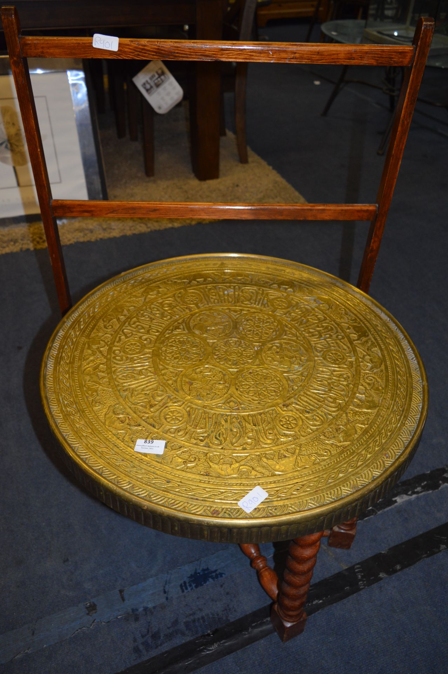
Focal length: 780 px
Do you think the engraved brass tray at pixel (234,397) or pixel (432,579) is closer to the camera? engraved brass tray at pixel (234,397)
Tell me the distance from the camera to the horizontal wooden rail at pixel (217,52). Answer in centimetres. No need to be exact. 123
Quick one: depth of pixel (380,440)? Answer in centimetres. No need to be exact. 119
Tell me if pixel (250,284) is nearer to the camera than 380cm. yep
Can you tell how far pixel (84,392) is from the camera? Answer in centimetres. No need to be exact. 126
